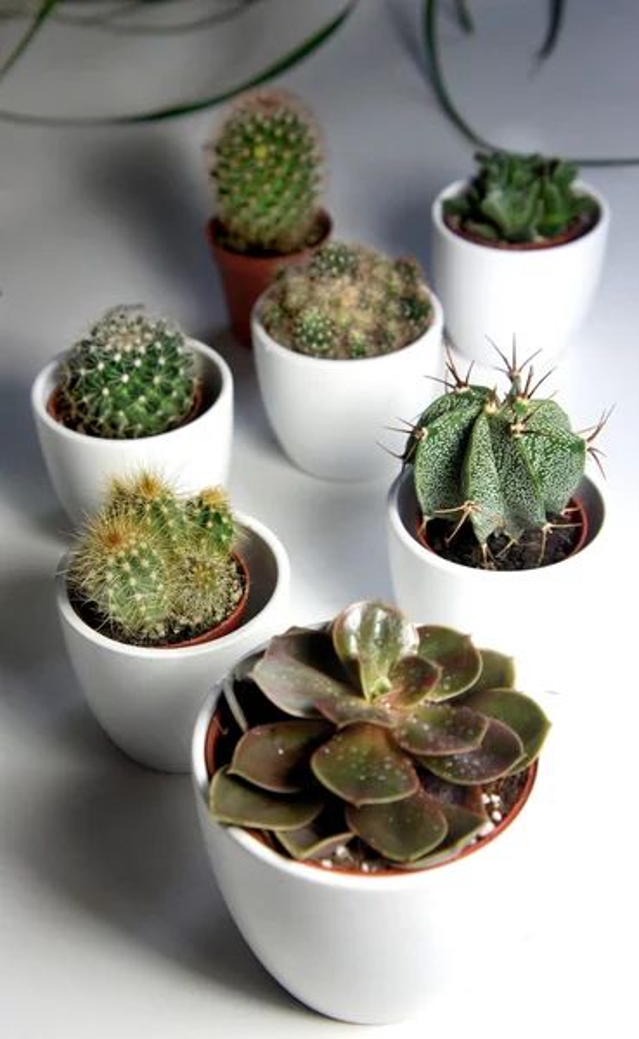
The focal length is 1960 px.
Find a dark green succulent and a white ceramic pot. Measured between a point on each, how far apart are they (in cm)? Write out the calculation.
Dark green succulent: pixel (373, 740), depth ~ 51.8 cm
White ceramic pot: pixel (369, 915), depth ~ 50.6 cm
Gap across the image ~ 4.4 cm
Depth gap = 51.8 - 50.6 = 1.2 cm
Straight-line distance = sqrt(gap across the image**2 + depth gap**2) = sqrt(4.4**2 + 1.2**2) = 4.6 cm
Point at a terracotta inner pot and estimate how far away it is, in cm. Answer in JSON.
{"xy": [381, 871], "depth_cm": 50.6}
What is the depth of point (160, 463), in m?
0.708
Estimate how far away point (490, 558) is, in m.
0.651
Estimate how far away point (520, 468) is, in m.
0.632
